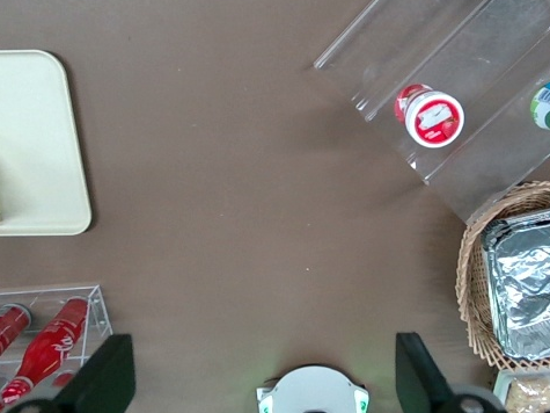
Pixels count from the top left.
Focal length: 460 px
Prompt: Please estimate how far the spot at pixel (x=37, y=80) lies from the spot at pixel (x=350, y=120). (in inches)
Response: 16.0

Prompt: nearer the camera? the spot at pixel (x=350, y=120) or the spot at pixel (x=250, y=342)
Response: spot at pixel (x=350, y=120)

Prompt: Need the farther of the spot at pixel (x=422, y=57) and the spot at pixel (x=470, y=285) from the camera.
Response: spot at pixel (x=470, y=285)

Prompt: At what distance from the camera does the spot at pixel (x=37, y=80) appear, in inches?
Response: 23.5

